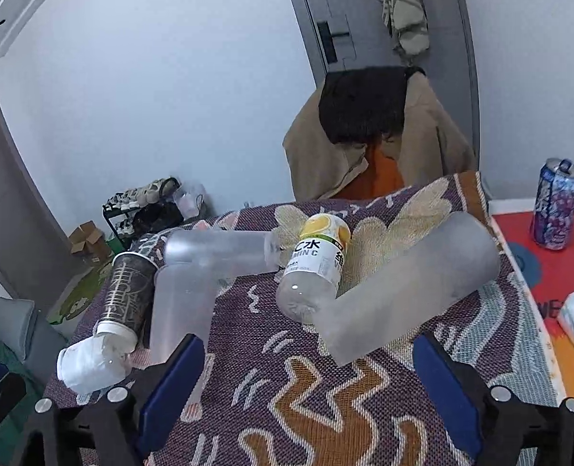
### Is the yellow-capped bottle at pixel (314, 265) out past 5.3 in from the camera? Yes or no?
yes

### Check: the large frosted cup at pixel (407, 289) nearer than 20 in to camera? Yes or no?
yes

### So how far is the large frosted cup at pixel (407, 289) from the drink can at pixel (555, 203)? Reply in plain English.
Close to 9.1 in.

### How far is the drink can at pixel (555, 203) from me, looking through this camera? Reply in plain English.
Estimated at 9.5 in.

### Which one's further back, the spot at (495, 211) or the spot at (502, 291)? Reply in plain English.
It's the spot at (495, 211).

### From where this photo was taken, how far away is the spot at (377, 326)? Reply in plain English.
It's roughly 10.1 in from the lens.

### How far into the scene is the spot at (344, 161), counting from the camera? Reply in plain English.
About 35.7 in from the camera.

